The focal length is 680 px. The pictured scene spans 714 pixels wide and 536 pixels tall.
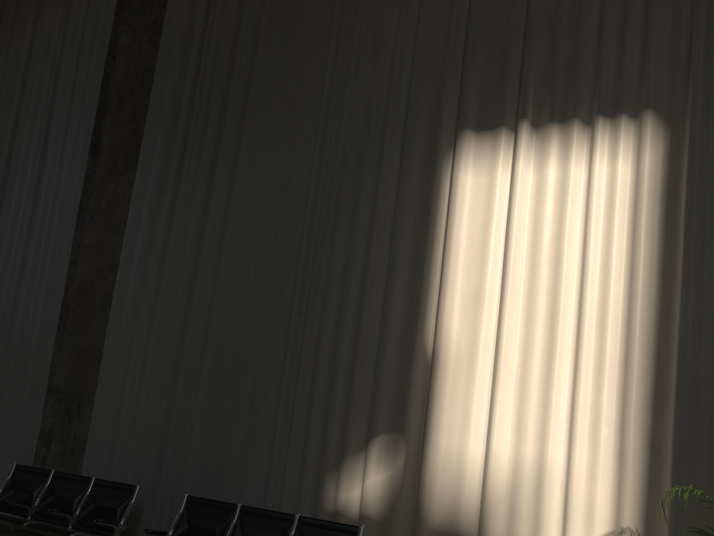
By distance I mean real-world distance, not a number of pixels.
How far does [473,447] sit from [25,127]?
7.85 m

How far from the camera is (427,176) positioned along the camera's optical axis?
21.5ft

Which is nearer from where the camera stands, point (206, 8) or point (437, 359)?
point (437, 359)

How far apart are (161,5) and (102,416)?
5.38 m

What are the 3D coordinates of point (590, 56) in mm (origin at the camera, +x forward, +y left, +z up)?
(6211, -2051, 1835)

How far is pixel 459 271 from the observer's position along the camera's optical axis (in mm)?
6130

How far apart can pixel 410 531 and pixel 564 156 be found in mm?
3525

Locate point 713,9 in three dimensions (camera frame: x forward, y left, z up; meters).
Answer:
(5.77, -2.89, 2.07)

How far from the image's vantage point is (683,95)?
5.70m

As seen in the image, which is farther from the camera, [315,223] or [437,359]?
[315,223]

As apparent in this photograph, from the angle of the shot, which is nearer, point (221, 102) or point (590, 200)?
point (590, 200)

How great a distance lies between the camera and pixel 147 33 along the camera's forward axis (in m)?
9.36

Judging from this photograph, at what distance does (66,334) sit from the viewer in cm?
855

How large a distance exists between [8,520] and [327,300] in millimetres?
3545

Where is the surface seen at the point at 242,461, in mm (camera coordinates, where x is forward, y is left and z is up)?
(6646, 1158, -1941)

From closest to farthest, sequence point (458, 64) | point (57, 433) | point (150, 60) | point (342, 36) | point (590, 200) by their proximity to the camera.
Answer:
point (590, 200) < point (458, 64) < point (342, 36) < point (57, 433) < point (150, 60)

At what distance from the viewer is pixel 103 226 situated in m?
8.76

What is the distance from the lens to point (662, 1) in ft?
19.7

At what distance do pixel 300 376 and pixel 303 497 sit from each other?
116 cm

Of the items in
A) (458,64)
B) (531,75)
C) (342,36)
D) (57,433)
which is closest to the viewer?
(531,75)

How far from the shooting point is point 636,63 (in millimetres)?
5990

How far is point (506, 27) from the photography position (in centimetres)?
665

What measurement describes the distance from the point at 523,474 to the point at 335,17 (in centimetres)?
511
